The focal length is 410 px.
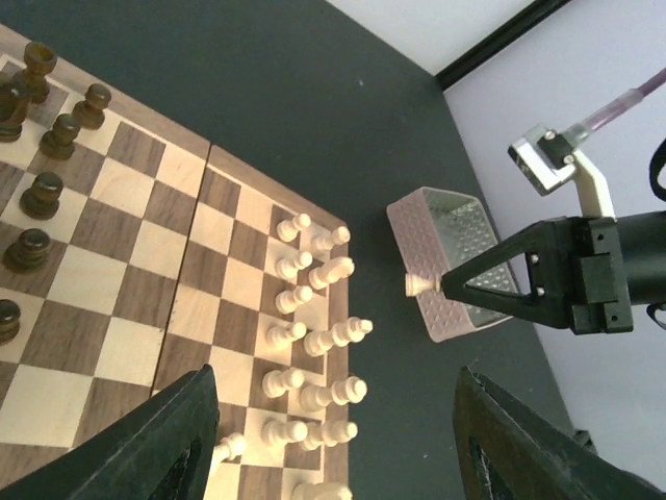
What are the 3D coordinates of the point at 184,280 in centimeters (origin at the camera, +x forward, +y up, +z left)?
(24.2, -1.7, 8.9)

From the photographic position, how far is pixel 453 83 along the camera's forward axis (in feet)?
2.85

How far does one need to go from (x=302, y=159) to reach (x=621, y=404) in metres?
0.65

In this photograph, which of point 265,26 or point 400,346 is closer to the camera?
point 400,346

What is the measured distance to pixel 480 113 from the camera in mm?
833

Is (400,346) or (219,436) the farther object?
(400,346)

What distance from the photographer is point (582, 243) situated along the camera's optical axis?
0.766 feet

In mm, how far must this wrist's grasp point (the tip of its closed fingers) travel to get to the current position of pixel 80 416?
149

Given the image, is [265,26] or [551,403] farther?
[551,403]

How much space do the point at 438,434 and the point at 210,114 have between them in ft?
1.20

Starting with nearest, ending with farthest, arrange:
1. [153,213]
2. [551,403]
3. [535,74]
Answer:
[153,213] → [551,403] → [535,74]

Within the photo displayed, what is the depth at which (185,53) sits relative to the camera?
351 mm

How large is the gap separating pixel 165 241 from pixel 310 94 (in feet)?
0.97

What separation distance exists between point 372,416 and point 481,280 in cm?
30.5

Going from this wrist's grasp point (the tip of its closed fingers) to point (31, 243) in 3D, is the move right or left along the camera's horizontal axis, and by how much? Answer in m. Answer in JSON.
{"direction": "left", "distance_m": 0.129}

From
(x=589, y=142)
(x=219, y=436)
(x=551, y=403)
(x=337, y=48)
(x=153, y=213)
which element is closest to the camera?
(x=219, y=436)

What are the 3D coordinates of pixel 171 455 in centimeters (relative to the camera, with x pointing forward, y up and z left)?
(7.1, -3.6, 2.9)

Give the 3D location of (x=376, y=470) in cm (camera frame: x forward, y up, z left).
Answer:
(32.5, -17.4, -3.3)

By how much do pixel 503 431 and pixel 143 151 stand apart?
258 millimetres

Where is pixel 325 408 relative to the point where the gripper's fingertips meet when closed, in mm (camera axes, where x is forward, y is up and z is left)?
(186, -75, 7)

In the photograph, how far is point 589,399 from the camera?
26.71 inches

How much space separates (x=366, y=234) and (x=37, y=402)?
1.064 feet

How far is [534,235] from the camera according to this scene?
0.25 meters

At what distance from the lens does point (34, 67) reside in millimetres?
202

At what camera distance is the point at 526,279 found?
2.457 ft

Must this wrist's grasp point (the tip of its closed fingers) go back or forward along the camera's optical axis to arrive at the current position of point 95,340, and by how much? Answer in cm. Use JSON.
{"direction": "forward", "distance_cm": 10.1}

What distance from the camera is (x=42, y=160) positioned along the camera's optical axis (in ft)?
0.69
